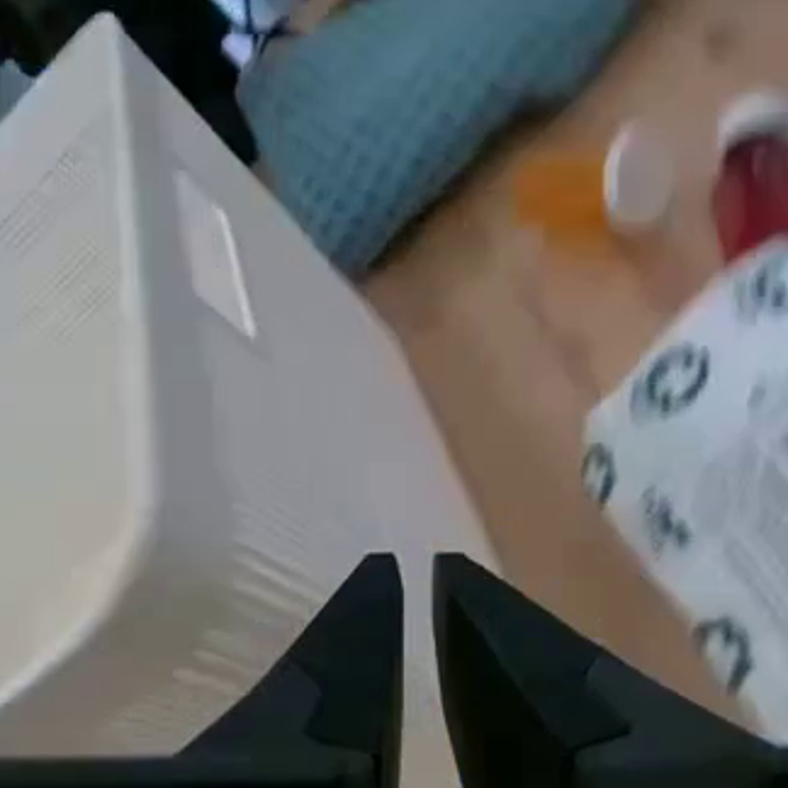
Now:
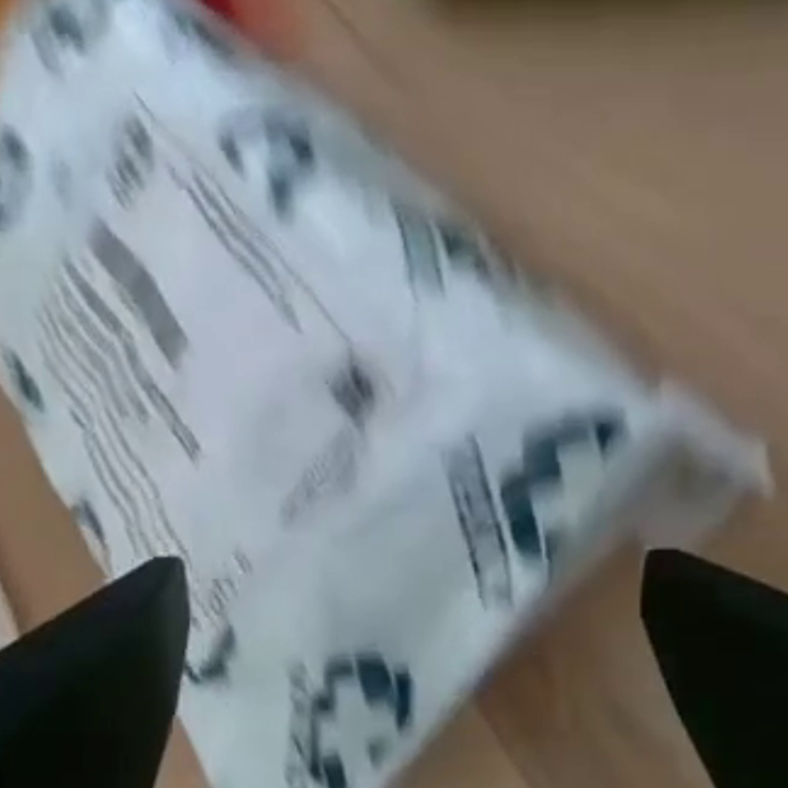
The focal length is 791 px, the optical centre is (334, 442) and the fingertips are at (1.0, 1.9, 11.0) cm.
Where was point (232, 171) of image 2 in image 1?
out of view
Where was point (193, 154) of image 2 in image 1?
out of view
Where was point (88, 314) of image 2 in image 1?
[769, 488]
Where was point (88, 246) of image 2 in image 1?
[780, 443]
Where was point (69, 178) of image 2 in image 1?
[764, 394]
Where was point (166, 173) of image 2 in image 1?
out of view
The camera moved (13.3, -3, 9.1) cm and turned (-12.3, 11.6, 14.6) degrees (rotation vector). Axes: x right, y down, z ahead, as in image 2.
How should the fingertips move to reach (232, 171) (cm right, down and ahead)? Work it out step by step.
In image 1: out of view, so can't triangulate
Estimated depth ≈ 14.5 cm
Right of the camera = (x - centre x) × depth / focal length = (232 - 334) × 14.5 / 791 = -1.9 cm
Down from the camera = (y - centre y) × depth / focal length = (171 - 442) × 14.5 / 791 = -5.0 cm
Offset = (right, down, depth) - fingertips = (-1.9, -5.0, 14.5) - (1.0, 1.9, 11.0) = (-2.9, -6.9, 3.5) cm
Is that point where the fingertips would close? no
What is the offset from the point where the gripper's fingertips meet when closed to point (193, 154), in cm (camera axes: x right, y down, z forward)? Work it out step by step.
In image 1: out of view, so can't triangulate
Estimated depth ≈ 15.0 cm
Right of the camera = (x - centre x) × depth / focal length = (193 - 334) × 15.0 / 791 = -2.7 cm
Down from the camera = (y - centre y) × depth / focal length = (154 - 442) × 15.0 / 791 = -5.5 cm
Offset = (right, down, depth) - fingertips = (-2.7, -5.5, 15.0) - (1.0, 1.9, 11.0) = (-3.7, -7.4, 4.0) cm
Is that point where the fingertips would close? no
